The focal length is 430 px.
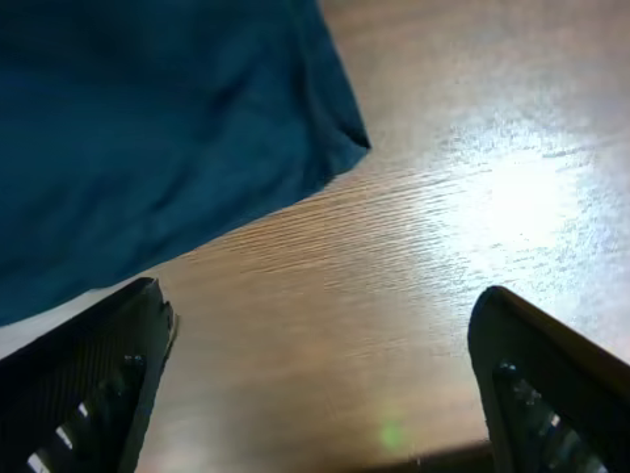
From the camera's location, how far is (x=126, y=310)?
0.278 feet

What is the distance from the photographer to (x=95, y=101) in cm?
17.4

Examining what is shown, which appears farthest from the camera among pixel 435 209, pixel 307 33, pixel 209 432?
pixel 209 432

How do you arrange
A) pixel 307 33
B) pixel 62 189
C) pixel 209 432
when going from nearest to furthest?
pixel 307 33 → pixel 62 189 → pixel 209 432

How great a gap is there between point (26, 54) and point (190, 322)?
0.477 feet

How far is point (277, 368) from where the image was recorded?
26.3cm

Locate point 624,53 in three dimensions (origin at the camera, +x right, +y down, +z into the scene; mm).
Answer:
(138, -82, 186)

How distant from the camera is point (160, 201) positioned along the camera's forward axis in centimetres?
19.9

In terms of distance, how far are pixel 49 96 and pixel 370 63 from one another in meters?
0.132

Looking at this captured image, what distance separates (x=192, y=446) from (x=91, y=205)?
186 millimetres

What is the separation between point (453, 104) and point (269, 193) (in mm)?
93

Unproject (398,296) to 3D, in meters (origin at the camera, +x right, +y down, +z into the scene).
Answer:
(0.048, 0.034, 0.244)

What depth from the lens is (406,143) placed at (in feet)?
0.649

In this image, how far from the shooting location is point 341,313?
0.246 meters

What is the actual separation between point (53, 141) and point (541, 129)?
0.722 ft

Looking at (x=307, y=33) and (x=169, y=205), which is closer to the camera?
(x=307, y=33)

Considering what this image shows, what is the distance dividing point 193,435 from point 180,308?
11.0cm

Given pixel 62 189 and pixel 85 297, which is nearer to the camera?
pixel 62 189

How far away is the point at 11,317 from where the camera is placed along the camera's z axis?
0.731ft

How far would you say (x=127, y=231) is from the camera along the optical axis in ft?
0.673

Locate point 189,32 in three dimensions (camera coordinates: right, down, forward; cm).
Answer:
(-4.9, -7.9, 16.5)

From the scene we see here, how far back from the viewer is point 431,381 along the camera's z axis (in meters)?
0.283

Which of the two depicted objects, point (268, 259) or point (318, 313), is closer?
point (268, 259)
